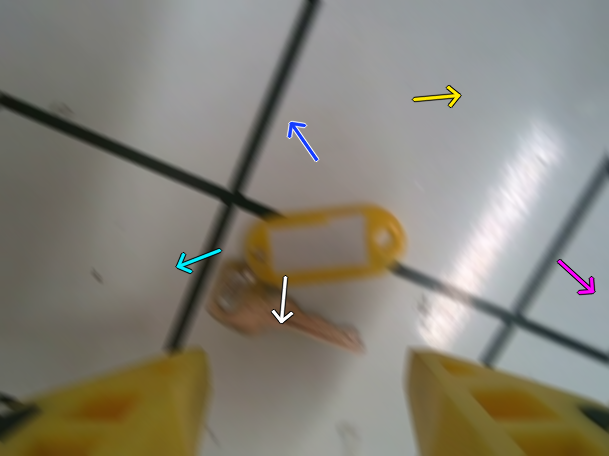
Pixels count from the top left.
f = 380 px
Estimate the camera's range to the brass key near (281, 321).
Around 124 millimeters.

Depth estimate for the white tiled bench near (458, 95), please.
About 108 millimeters from the camera.

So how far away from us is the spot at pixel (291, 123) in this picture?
It's 110 millimeters away.

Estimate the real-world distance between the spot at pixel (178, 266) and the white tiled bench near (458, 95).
Estimated: 100 millimeters.

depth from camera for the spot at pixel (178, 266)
Depth: 120 millimeters.

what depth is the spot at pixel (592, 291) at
I'd say 122 millimeters.

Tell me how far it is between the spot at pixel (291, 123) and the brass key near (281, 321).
It comes to 63 millimeters.

